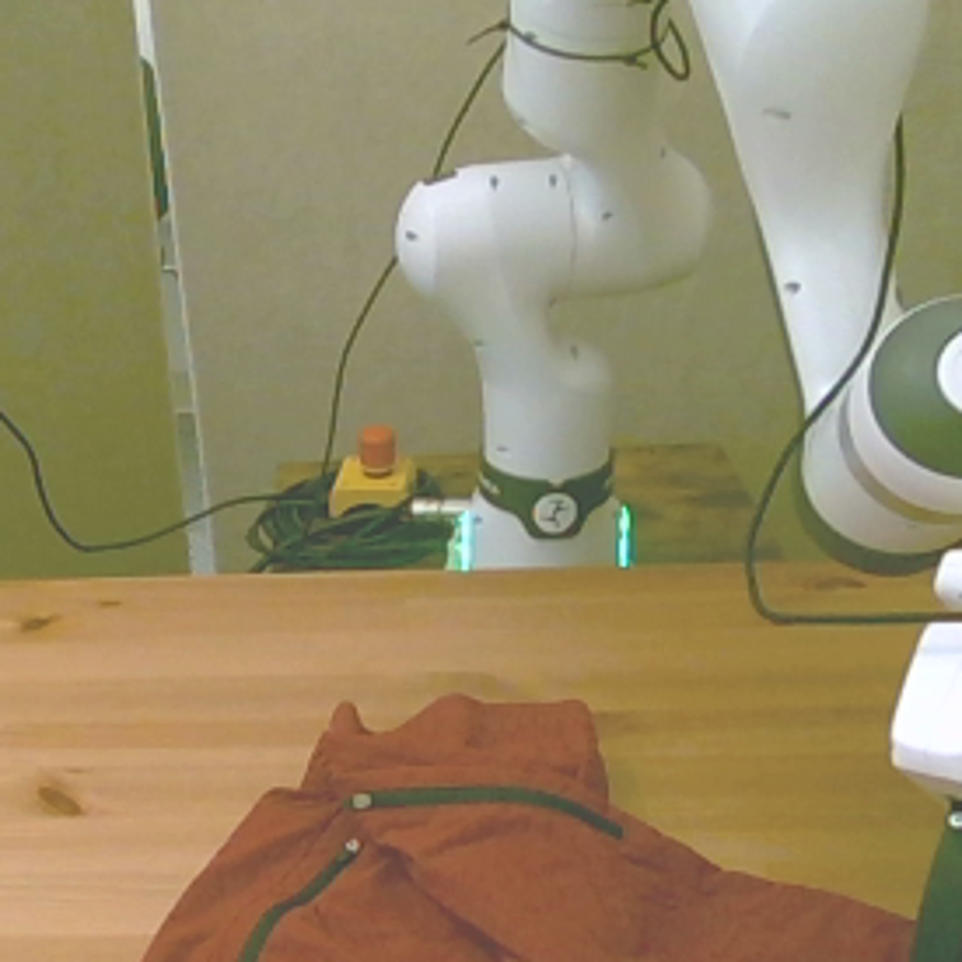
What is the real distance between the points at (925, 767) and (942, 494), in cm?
13.3
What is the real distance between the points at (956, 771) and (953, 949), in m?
0.082
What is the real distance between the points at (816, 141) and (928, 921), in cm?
38.9
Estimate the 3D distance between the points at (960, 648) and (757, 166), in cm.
30.3
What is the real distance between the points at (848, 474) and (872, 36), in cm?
20.6
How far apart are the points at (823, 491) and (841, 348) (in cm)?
9.2
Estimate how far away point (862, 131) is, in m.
0.690
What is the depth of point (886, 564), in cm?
70.9
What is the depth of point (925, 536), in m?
0.663
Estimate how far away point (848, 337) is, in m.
0.724
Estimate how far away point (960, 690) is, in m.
0.540
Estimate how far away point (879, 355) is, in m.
0.607
